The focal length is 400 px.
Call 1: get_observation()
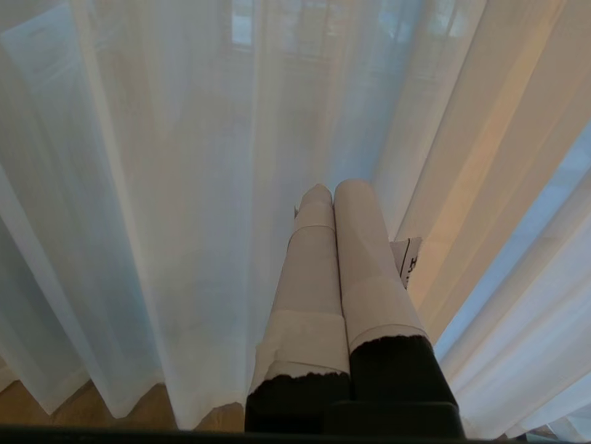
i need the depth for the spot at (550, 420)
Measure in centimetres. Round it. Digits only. 101
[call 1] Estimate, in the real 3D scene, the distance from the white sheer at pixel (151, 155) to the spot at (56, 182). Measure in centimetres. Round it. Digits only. 14
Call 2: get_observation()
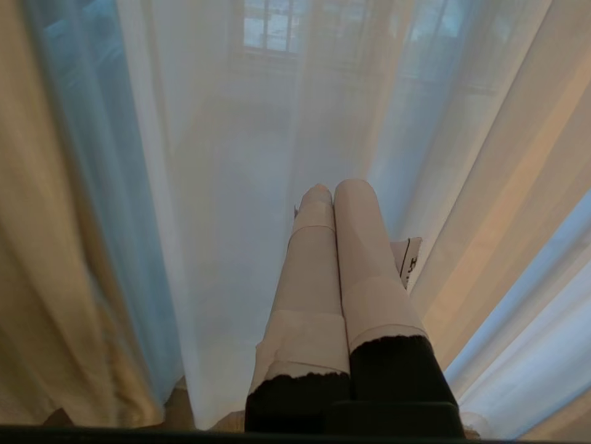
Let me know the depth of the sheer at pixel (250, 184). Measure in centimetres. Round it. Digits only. 50
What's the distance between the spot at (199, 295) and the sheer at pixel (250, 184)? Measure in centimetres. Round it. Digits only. 23
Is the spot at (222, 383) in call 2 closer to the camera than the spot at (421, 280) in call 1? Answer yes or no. No
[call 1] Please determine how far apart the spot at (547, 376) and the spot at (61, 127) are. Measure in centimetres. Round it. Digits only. 104
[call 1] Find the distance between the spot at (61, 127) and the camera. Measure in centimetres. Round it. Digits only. 48
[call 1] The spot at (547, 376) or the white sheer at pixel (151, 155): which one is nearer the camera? white sheer at pixel (151, 155)
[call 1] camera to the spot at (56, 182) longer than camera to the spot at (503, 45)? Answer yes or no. Yes
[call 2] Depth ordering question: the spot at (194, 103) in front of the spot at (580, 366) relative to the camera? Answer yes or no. Yes
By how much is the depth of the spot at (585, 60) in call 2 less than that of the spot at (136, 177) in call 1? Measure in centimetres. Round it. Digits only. 15
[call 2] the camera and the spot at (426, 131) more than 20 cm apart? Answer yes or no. Yes
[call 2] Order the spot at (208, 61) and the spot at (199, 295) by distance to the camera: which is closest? spot at (208, 61)
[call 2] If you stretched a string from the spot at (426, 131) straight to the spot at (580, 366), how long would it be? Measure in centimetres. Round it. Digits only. 73
